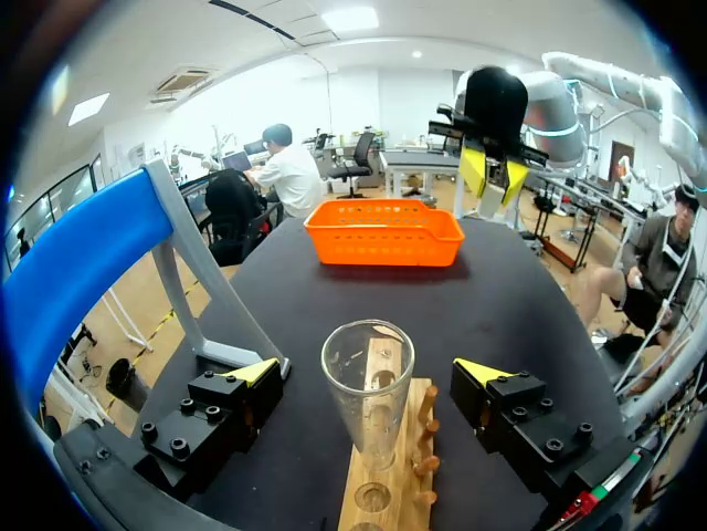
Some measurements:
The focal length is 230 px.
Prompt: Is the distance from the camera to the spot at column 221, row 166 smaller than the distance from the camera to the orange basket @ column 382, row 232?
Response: no

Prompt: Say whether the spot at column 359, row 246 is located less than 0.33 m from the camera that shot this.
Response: no

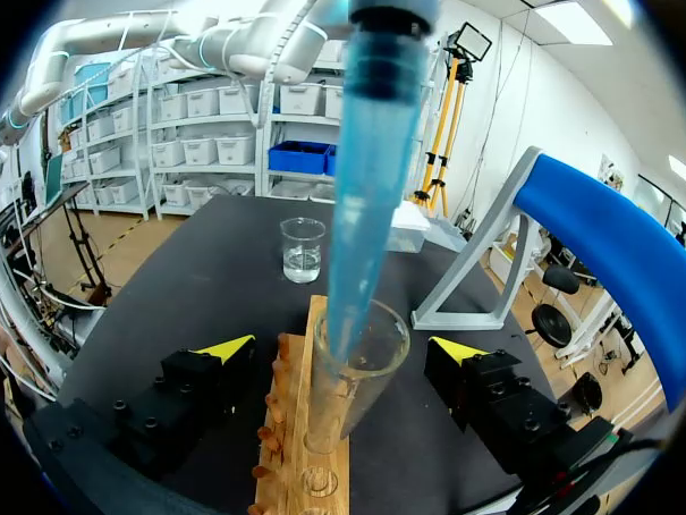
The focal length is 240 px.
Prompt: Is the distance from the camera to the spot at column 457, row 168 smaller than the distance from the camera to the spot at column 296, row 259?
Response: no

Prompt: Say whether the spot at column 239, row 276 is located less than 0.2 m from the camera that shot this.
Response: no

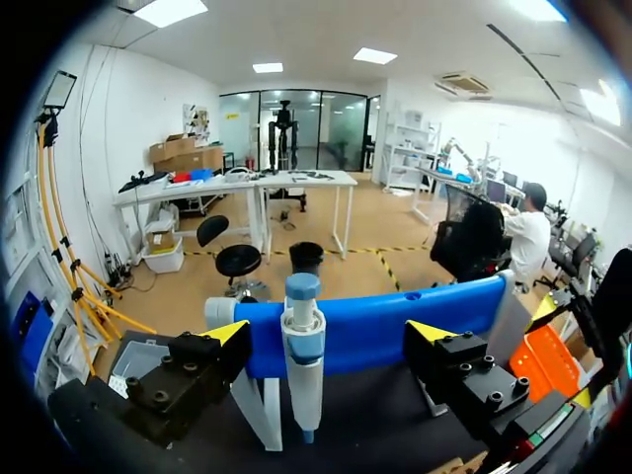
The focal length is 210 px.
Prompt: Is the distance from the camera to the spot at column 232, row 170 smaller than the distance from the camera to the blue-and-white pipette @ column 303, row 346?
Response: no

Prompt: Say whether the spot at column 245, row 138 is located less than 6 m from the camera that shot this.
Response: yes

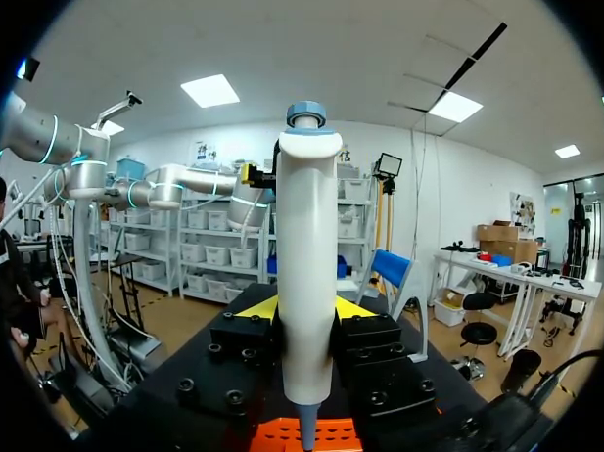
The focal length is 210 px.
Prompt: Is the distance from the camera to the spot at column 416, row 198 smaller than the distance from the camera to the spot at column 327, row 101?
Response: no

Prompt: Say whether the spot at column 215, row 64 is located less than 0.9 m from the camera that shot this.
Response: no

